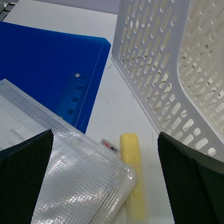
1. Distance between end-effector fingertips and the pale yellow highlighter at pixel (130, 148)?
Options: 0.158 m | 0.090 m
0.090 m
